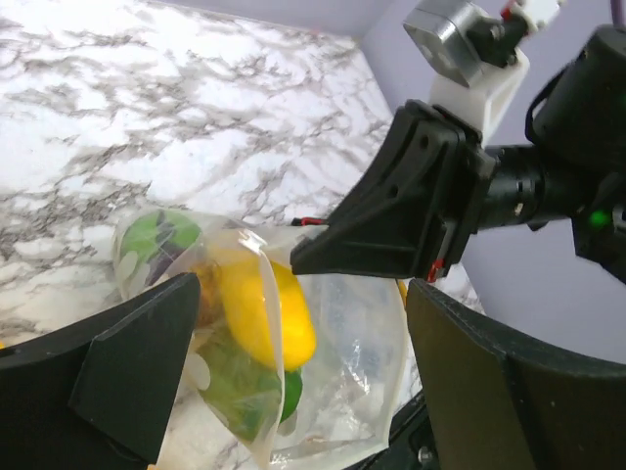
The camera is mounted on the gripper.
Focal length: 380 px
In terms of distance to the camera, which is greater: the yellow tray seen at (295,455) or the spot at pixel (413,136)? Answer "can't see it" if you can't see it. can't see it
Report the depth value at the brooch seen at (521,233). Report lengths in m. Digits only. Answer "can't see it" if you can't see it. can't see it
The bag seen at (372,363) from the spot at pixel (490,411), distance, in m? Digits only. Answer "can't see it" if you can't see it. 0.51
What is the distance between the camera and the spot at pixel (458,452), in m? Digits only. 0.09
quick q: the spot at pixel (13,149) farther from cam than the spot at pixel (172,393)? (yes/no) yes
